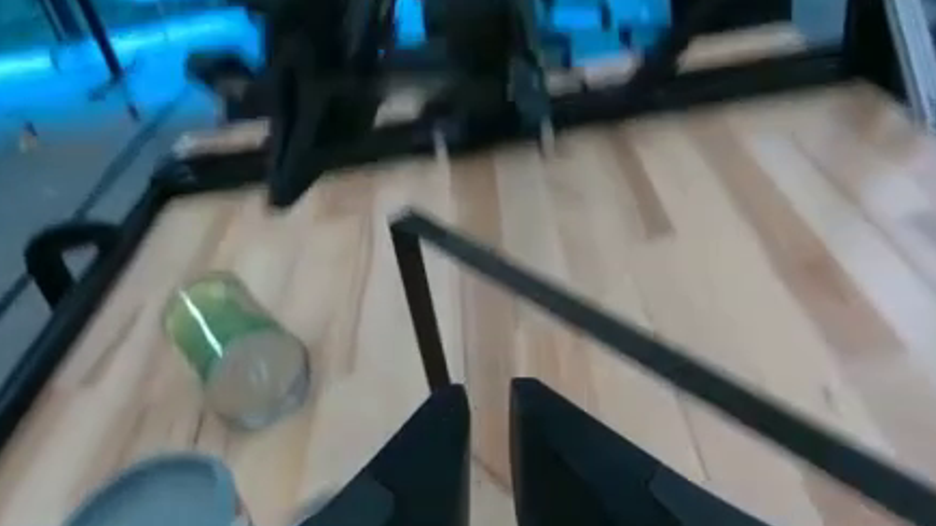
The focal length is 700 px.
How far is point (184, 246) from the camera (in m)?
0.677
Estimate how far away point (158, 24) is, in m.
4.397
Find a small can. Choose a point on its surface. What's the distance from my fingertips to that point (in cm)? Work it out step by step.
Where the fingertips would meet: at (483, 411), depth ≈ 11.0 cm
Small can: at (236, 345), depth ≈ 42.9 cm
Forward = object depth - fingertip depth = 42.9 - 11.0 = 31.9 cm
Right of the fingertips ≈ -12.2 cm
Down from the fingertips ≈ 1.6 cm
Total distance = sqrt(forward^2 + right^2 + down^2) = sqrt(31.9^2 + (-12.2)^2 + 1.6^2) = 34.2 cm
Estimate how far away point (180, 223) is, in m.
0.721
